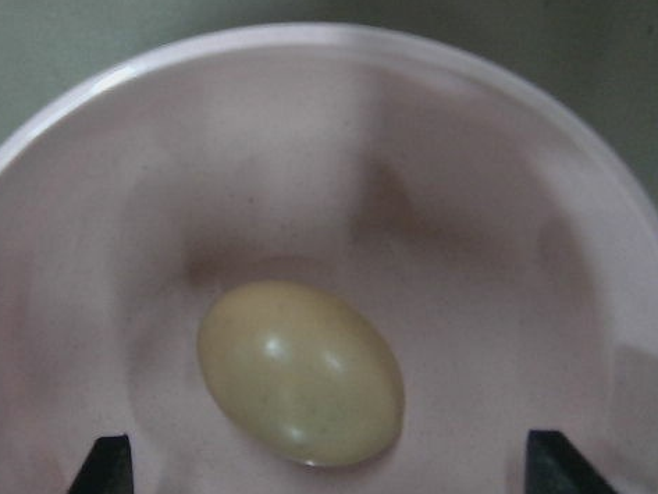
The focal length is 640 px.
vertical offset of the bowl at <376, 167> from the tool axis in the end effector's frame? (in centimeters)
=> up: 7.0 centimeters
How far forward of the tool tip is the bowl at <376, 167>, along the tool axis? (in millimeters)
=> 16 millimeters
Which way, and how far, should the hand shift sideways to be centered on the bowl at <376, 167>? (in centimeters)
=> right: 1.4 centimeters
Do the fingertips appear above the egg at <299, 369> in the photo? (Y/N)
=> N
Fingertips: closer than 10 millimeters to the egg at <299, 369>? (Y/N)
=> N
